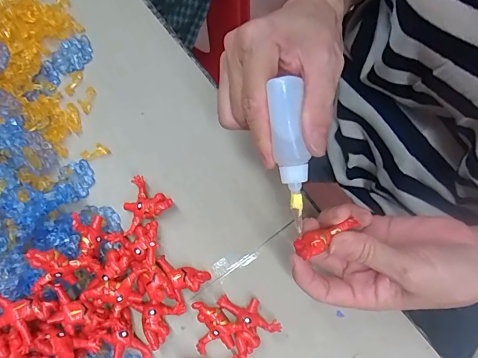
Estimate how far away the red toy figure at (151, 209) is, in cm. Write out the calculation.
Edge pixels: (124, 234), (172, 200)
Real size ~ 4.8 cm
Apparent size = sqrt((172 - 124)**2 + (234 - 200)**2) = 59 px
Focal length ~ 380 px
Depth = focal length * real size / apparent size = 380 * 4.8 / 59 = 30.9 cm
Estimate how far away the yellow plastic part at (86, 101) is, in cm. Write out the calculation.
Edge pixels: (92, 87), (83, 112)
Real size ~ 2.3 cm
Apparent size = sqrt((92 - 83)**2 + (112 - 87)**2) = 27 px
Depth = focal length * real size / apparent size = 380 * 2.3 / 27 = 32.4 cm
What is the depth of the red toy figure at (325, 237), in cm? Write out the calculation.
Edge pixels: (295, 252), (358, 221)
Real size ~ 4.5 cm
Apparent size = sqrt((358 - 295)**2 + (252 - 221)**2) = 70 px
Depth = focal length * real size / apparent size = 380 * 4.5 / 70 = 24.4 cm
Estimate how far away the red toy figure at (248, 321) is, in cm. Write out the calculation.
Edge pixels: (218, 299), (259, 344)
Real size ~ 4.7 cm
Apparent size = sqrt((259 - 218)**2 + (344 - 299)**2) = 61 px
Depth = focal length * real size / apparent size = 380 * 4.7 / 61 = 29.3 cm
